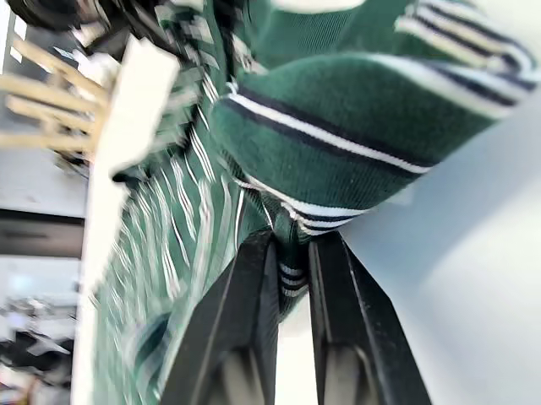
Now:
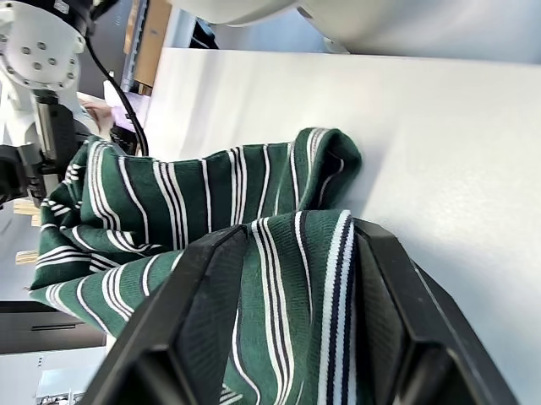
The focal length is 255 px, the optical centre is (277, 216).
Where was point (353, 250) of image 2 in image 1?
moved
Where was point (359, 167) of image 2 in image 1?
moved
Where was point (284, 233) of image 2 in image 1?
moved
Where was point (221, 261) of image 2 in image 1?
on the gripper
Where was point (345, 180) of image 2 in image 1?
moved
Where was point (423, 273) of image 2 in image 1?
on the gripper
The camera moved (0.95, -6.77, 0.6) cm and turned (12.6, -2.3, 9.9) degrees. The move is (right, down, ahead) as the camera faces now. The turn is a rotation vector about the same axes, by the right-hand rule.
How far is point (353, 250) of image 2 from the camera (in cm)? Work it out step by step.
In image 1: it moved, so can't triangulate
Depth ≈ 7.9 cm
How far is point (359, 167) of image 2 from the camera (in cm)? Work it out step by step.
In image 1: it moved, so can't triangulate
Depth ≈ 11.0 cm
